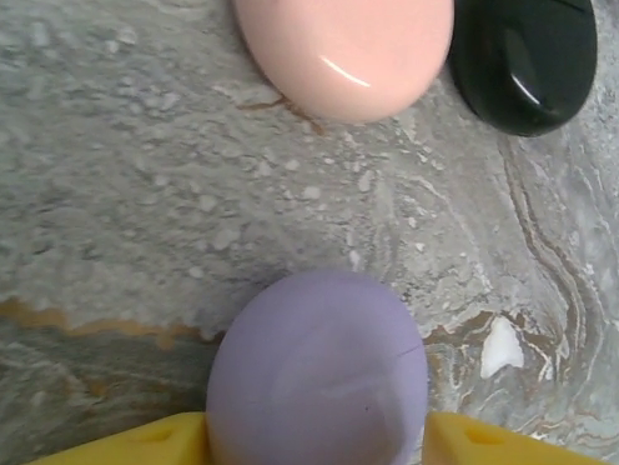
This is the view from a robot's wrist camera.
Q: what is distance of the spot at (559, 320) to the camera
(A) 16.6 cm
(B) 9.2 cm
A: A
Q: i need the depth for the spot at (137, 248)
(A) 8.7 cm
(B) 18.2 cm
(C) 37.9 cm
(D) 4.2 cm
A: A
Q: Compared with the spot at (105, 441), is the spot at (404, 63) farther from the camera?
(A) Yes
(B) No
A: A
